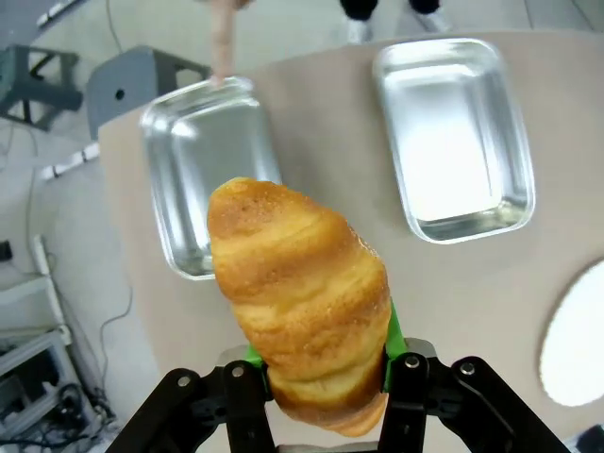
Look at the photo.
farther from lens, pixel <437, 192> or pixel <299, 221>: Pixel <437, 192>
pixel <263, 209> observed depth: 10.2 cm
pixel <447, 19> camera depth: 107.4 cm
